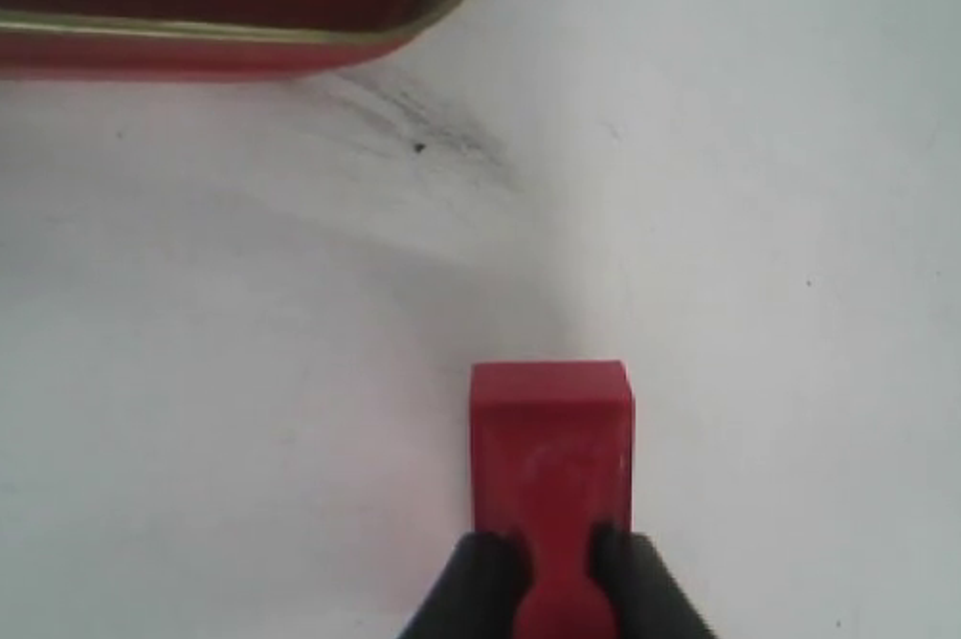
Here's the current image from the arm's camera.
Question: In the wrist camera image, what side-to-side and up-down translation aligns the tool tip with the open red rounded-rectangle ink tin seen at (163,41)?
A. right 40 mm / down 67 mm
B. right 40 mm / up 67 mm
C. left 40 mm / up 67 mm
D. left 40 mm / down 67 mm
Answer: C

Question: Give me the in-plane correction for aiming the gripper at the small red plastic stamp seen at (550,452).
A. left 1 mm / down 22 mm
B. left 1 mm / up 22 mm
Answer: B

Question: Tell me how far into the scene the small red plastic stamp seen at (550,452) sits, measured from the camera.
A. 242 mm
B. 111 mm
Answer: B

